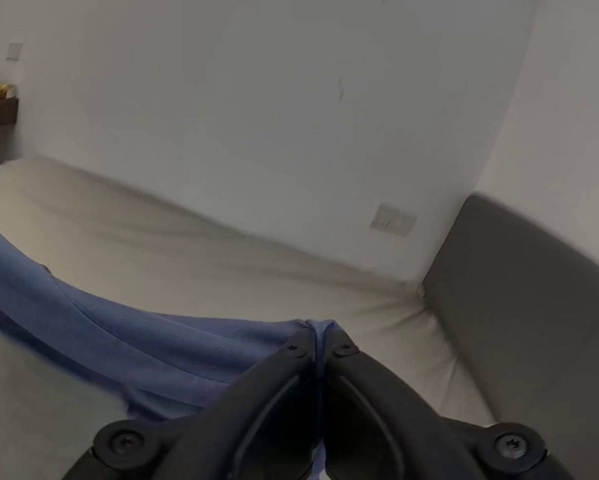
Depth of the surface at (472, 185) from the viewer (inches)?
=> 39.2
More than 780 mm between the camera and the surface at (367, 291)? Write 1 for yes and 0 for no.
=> 1
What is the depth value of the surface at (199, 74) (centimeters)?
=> 84.3
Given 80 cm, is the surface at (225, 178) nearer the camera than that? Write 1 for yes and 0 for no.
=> 0
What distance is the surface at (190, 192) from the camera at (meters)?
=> 1.039
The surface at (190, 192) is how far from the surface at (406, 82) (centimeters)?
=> 93.7
